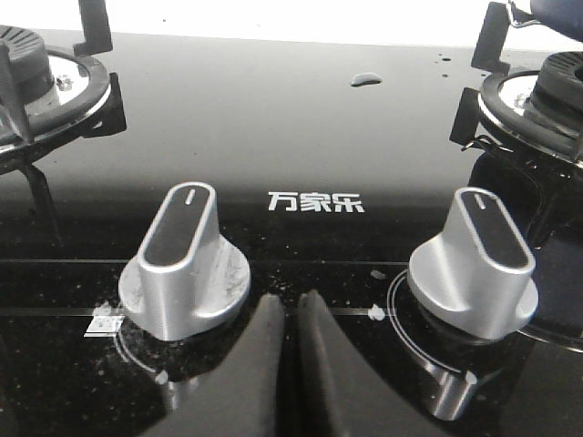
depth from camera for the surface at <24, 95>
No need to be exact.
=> 28 cm
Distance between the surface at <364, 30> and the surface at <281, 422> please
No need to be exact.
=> 50 cm
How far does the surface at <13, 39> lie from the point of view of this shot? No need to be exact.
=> 29 cm
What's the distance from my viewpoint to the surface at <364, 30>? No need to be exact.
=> 51 cm
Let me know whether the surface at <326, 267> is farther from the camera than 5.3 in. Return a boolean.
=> True
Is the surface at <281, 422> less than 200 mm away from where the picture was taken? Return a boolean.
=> True
